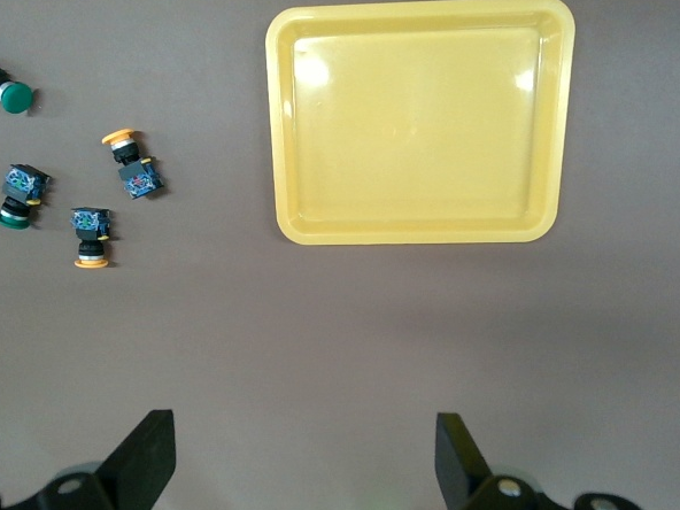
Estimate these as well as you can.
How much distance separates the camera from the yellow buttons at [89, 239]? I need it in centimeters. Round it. The yellow buttons at [89, 239] sits about 56 centimeters away.
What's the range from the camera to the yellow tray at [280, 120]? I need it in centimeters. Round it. The camera is 52 centimeters from the yellow tray at [280, 120].
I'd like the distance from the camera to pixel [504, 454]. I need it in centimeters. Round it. It's roughly 64 centimeters from the lens.
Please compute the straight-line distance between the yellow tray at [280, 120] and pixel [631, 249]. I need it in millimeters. Roughly 460 millimeters in a straight line.
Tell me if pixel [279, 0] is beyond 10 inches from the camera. yes
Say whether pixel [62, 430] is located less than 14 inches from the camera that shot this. no
